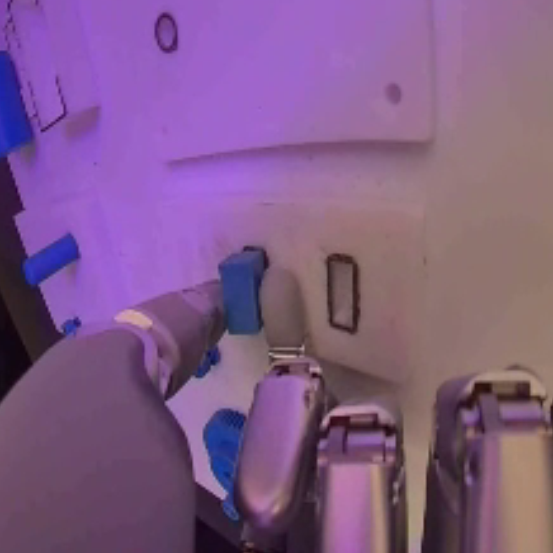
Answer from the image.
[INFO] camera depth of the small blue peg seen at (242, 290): 0.129m
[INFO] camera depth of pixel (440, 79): 0.088m
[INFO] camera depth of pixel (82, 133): 0.180m
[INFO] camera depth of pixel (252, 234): 0.135m
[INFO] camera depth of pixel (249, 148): 0.119m
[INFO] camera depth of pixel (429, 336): 0.117m
